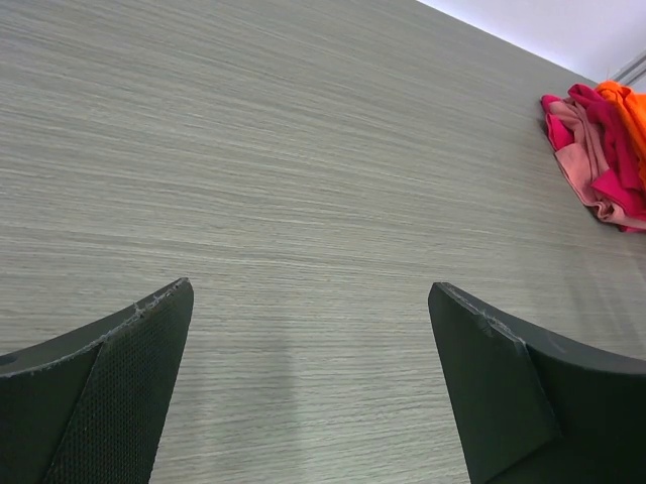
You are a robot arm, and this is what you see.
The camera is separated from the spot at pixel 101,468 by 0.086 m.
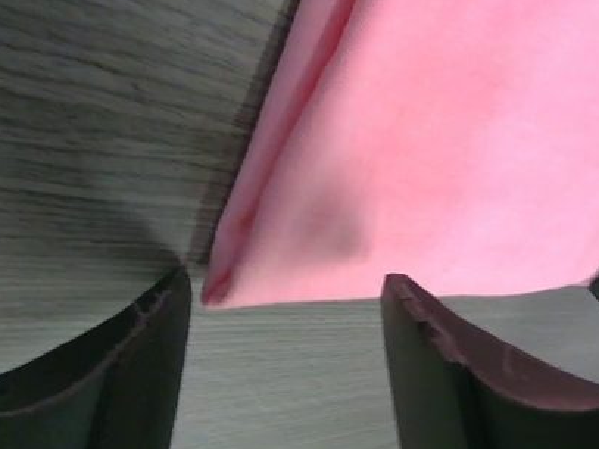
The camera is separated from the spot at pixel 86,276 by 0.135 m.
